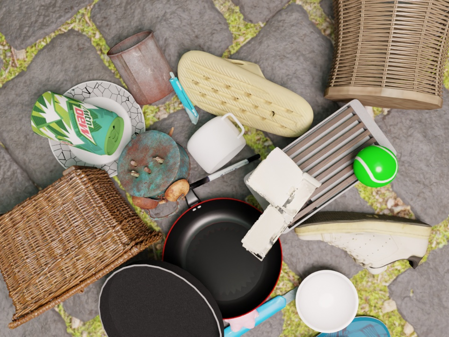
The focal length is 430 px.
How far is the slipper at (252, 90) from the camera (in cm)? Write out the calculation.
Edges: (177, 69), (313, 116)
True span across the line of sight ~ 26.1 cm
Span in pixels = sqrt((313 - 177)**2 + (116 - 69)**2) = 144 px
Distance = focal length * true span / span in pixels = 430 * 26.1 / 144 = 77.9 cm
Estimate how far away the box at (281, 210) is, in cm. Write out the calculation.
Edges: (305, 172), (244, 248)
True span across the line of sight ~ 13.8 cm
Span in pixels = sqrt((305 - 244)**2 + (248 - 172)**2) = 97 px
Distance = focal length * true span / span in pixels = 430 * 13.8 / 97 = 61.2 cm
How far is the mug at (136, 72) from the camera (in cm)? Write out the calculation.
Edges: (126, 38), (162, 98)
True span across the line of sight ~ 12.8 cm
Span in pixels = sqrt((162 - 126)**2 + (98 - 38)**2) = 70 px
Distance = focal length * true span / span in pixels = 430 * 12.8 / 70 = 78.6 cm
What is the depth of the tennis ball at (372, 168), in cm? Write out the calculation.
Edges: (352, 165), (398, 165)
True span across the line of sight ~ 7.0 cm
Span in pixels = 398 - 352 = 46 px
Distance = focal length * true span / span in pixels = 430 * 7.0 / 46 = 65.4 cm
